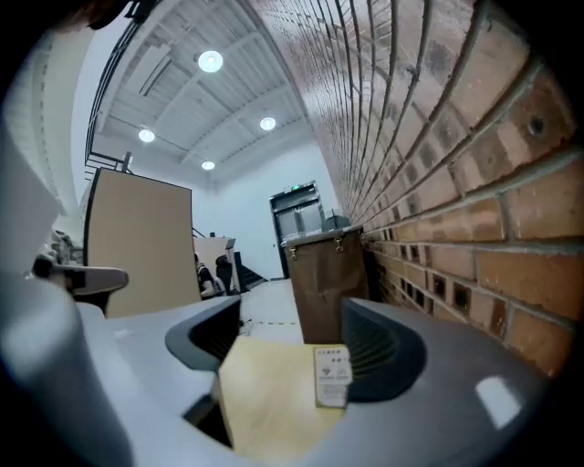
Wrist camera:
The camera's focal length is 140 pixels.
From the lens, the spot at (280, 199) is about 4.91 meters away.
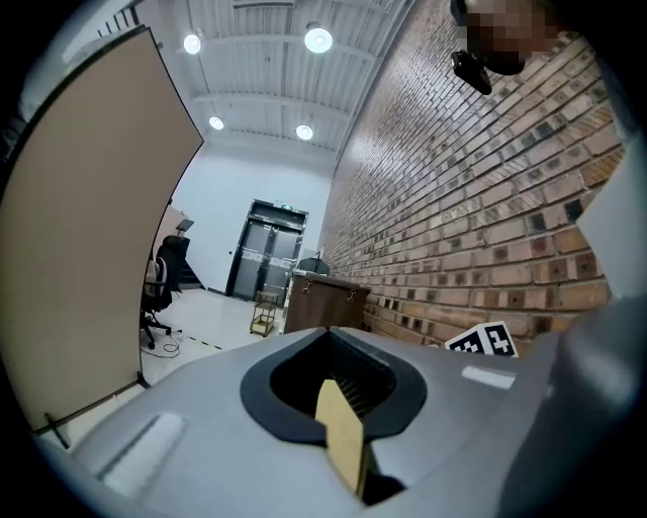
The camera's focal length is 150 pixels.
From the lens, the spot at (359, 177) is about 1.82 meters away.
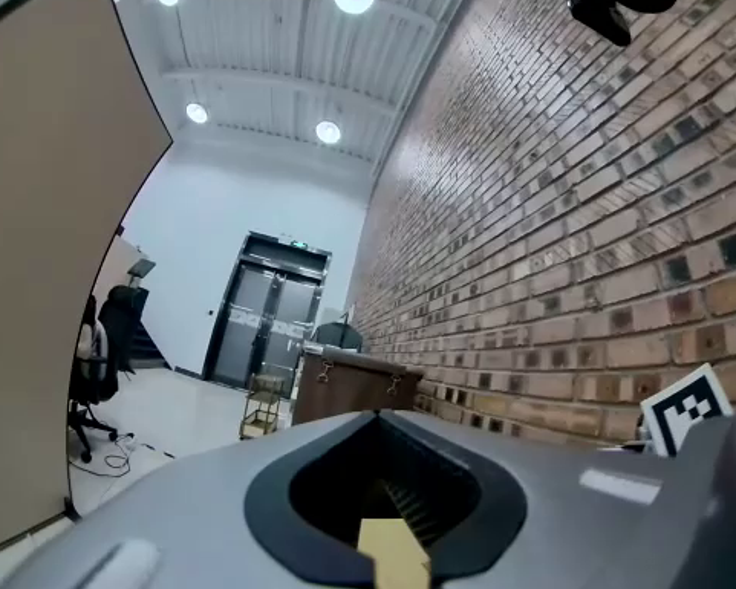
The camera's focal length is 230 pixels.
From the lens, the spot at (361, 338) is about 2.22 meters away.
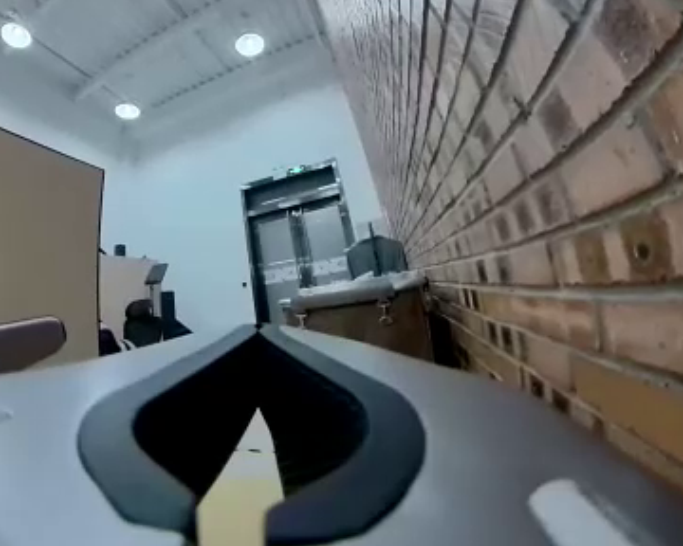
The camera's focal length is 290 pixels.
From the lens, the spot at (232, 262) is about 4.78 meters away.
